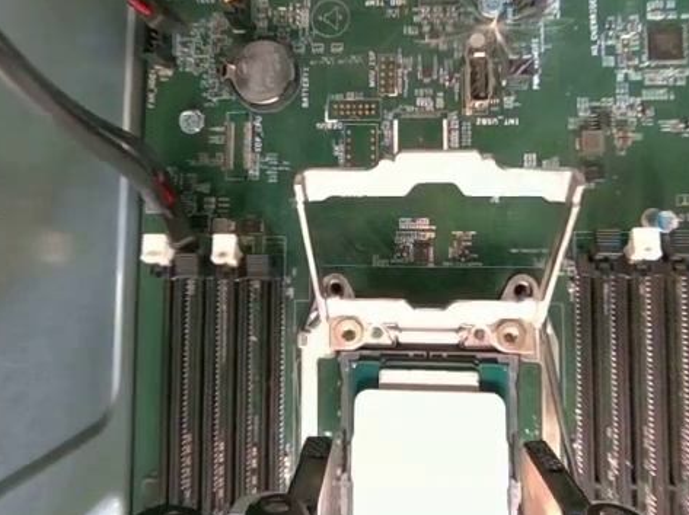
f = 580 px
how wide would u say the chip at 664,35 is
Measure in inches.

0.4 in

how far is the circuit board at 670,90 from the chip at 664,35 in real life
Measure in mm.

17 mm

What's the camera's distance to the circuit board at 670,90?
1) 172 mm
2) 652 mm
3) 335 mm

1

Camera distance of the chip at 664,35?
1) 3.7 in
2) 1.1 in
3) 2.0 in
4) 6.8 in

4

